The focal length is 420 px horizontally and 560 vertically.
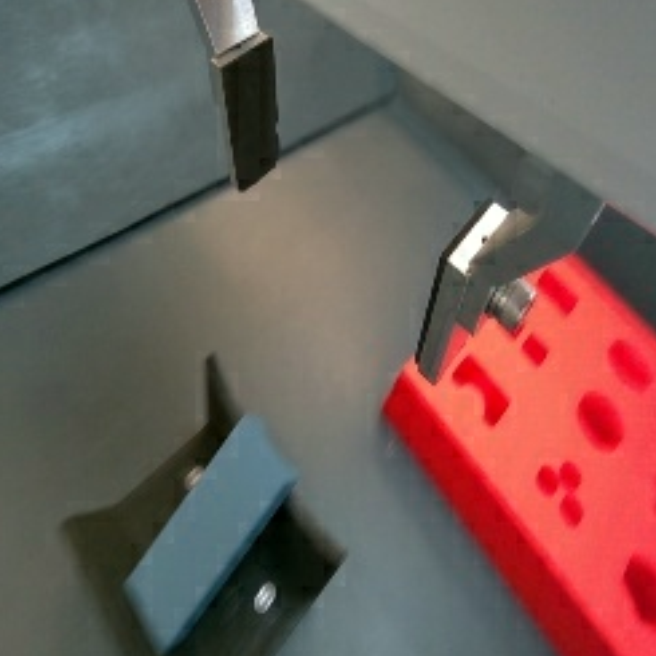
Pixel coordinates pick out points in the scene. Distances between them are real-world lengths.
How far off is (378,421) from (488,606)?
12.6 centimetres

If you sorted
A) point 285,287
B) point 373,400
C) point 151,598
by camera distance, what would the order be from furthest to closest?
point 285,287
point 373,400
point 151,598

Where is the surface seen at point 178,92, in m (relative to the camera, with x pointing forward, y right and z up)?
(0.397, -0.144, 0.170)

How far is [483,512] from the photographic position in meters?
0.302

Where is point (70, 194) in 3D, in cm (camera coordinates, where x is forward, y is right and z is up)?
(34.4, -21.7, 8.5)

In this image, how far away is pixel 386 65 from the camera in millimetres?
571

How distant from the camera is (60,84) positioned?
0.337 m

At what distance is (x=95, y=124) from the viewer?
35.3cm

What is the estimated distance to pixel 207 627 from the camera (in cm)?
24.9

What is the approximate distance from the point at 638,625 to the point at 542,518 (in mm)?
69

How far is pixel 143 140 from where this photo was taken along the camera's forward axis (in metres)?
0.378

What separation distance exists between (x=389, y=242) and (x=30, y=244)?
33.0 cm

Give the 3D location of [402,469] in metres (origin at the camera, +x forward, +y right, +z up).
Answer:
(0.334, 0.060, -0.085)

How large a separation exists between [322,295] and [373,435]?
112mm

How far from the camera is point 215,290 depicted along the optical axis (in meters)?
0.371

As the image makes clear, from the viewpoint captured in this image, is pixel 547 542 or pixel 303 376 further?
pixel 303 376

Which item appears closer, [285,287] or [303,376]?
[303,376]

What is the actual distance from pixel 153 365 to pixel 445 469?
0.234 meters

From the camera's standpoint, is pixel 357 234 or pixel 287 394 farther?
pixel 357 234

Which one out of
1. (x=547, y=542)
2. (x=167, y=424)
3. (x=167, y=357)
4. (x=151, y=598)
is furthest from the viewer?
(x=167, y=357)

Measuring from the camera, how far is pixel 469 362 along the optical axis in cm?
33.5

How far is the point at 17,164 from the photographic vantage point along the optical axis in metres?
0.321

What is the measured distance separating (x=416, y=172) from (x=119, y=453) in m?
0.402
